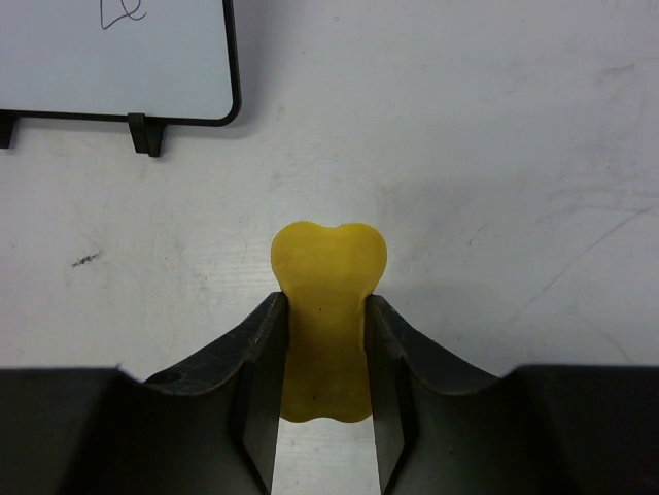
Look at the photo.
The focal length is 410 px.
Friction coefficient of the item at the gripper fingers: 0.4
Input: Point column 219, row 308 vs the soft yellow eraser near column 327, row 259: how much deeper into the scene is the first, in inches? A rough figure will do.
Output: 7 inches more distance.
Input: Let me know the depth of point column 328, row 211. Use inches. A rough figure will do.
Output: About 12 inches from the camera.
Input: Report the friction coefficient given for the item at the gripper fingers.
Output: It is 0.4.
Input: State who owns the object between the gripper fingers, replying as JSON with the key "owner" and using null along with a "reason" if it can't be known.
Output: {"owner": null, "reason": "The photo does not show who owns the object."}
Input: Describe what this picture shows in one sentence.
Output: A black two-fingered gripper is at a yellow object with a narrowed middle, over a scuffed pale surface, with part of a black-edged white board at the top left.
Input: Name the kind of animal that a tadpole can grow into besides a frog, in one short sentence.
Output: A tadpole can also grow into a toad.
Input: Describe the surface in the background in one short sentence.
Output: It is a pale, whitish surface with dark scuffs and scratches.
